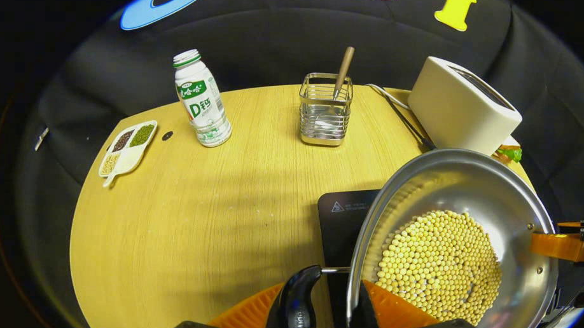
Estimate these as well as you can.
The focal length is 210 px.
1. Nearer to camera: the spot at pixel (x=342, y=121), or the spot at pixel (x=375, y=205)?
The spot at pixel (x=375, y=205)
2. Find the real distance, not the image one, between the spot at pixel (x=342, y=121) and the spot at pixel (x=221, y=285).
0.304 m
3. Work out which of the spot at pixel (x=205, y=272) and the spot at pixel (x=208, y=179) is closer to the camera.
The spot at pixel (x=205, y=272)
4. How much distance separates the camera from the spot at pixel (x=273, y=172)?
0.304 m
5. Find the distance between the spot at pixel (x=221, y=285) and the camera.
0.193 m
